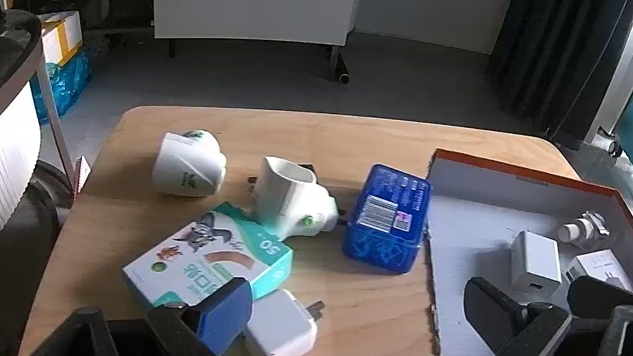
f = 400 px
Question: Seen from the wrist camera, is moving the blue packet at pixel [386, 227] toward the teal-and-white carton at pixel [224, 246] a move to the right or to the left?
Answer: left

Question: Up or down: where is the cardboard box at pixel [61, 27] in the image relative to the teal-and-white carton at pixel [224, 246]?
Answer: up

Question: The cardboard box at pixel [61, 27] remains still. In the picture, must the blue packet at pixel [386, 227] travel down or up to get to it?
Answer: up

